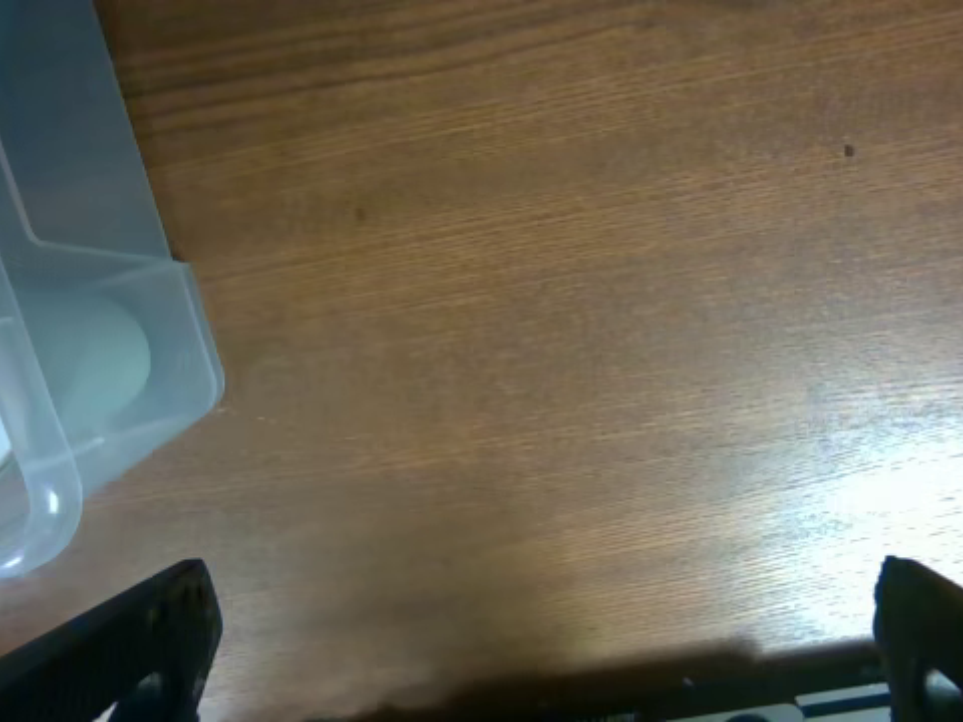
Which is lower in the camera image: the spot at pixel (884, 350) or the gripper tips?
the gripper tips
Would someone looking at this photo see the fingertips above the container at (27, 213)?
no
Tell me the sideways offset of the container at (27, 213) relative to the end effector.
0.240 meters left
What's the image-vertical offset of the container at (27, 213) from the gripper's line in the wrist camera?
0.008 meters up
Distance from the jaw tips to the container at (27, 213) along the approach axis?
0.232 meters
